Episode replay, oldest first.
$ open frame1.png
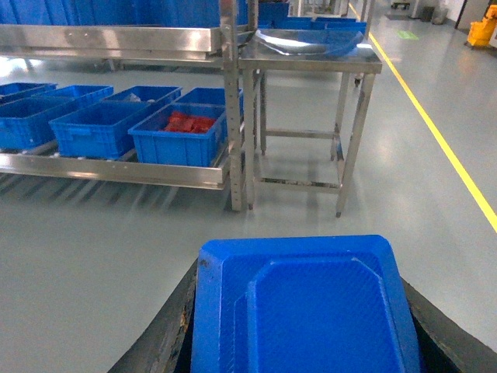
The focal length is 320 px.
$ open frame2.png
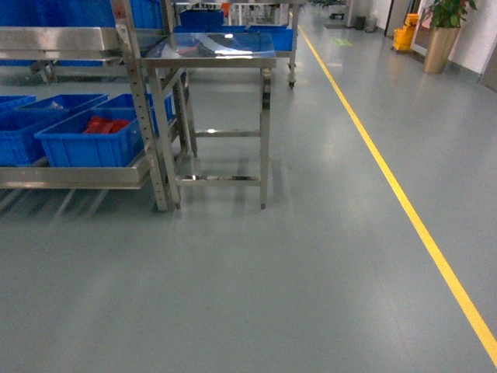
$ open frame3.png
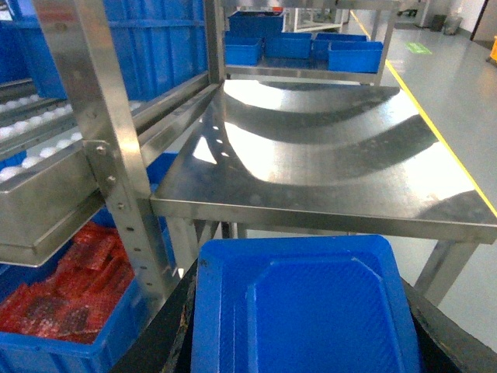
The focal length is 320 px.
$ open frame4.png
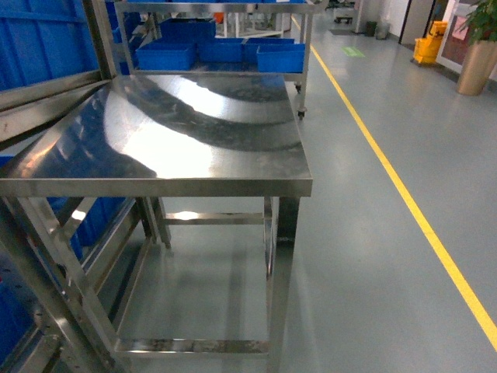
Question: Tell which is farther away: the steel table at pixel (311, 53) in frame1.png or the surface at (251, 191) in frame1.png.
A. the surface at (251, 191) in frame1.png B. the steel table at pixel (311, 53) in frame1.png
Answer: A. the surface at (251, 191) in frame1.png

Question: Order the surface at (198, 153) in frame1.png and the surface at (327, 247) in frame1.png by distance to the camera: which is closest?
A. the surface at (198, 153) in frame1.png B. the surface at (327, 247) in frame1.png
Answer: B. the surface at (327, 247) in frame1.png

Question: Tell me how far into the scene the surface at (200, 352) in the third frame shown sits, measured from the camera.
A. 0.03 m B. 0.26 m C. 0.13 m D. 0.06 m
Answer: D. 0.06 m

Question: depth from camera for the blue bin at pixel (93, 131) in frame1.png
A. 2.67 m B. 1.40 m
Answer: B. 1.40 m

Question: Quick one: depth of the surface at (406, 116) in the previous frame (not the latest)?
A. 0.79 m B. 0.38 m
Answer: A. 0.79 m

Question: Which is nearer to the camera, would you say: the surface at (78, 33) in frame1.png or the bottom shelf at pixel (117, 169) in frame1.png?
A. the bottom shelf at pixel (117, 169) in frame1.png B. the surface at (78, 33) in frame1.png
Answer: B. the surface at (78, 33) in frame1.png

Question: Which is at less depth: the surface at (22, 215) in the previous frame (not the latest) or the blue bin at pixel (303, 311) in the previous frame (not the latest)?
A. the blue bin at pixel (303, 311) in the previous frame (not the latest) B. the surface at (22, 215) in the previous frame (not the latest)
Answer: A. the blue bin at pixel (303, 311) in the previous frame (not the latest)

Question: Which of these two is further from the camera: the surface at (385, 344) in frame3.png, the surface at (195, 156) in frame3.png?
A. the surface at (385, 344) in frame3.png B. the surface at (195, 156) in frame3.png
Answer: B. the surface at (195, 156) in frame3.png

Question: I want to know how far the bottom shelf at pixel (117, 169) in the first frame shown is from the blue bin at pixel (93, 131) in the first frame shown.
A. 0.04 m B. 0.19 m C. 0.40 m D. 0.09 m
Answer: B. 0.19 m

